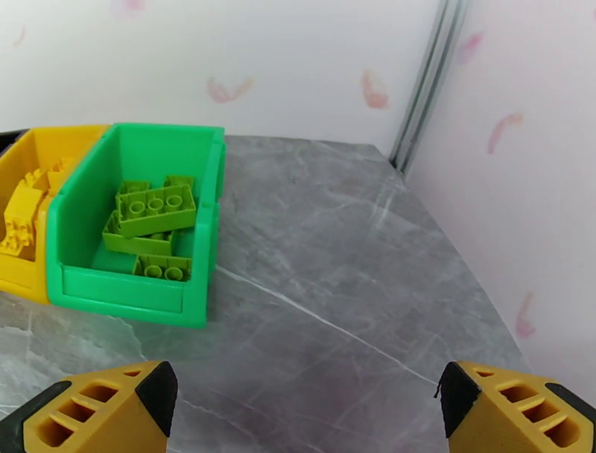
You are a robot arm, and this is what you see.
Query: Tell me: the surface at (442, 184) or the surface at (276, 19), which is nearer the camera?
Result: the surface at (276, 19)
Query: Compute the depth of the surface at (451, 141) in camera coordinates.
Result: 418 mm
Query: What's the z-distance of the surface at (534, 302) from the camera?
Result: 282 mm
